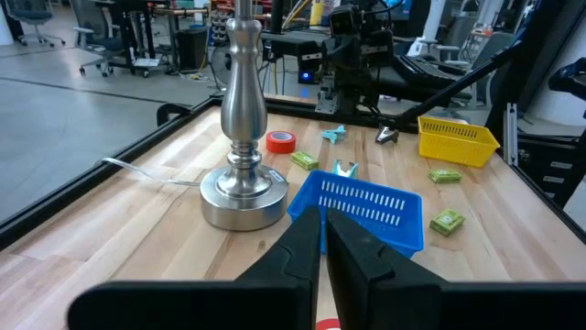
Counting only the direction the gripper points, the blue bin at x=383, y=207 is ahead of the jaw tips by 27.7 cm.
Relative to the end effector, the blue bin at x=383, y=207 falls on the right.
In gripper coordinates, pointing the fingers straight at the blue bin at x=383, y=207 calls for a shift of 11.2 cm right and 14.0 cm down.
